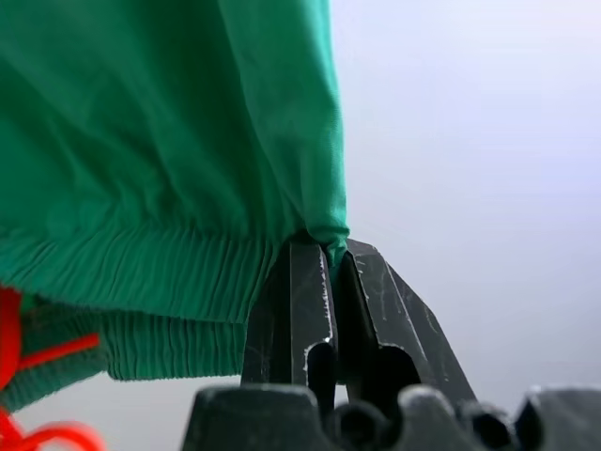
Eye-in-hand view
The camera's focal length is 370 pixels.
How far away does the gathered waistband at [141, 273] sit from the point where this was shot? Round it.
I'd estimate 11 cm.
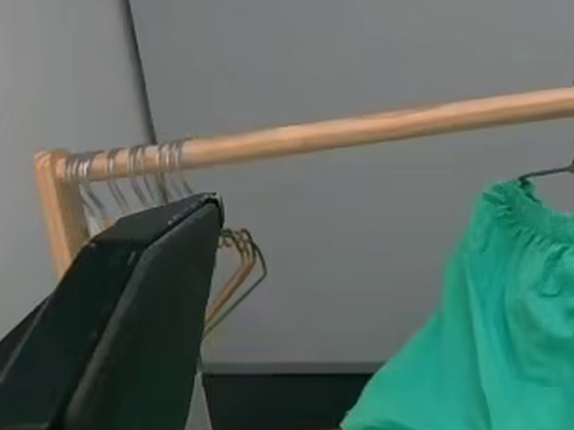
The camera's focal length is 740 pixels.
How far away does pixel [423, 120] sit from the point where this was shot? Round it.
I'd estimate 59 cm.
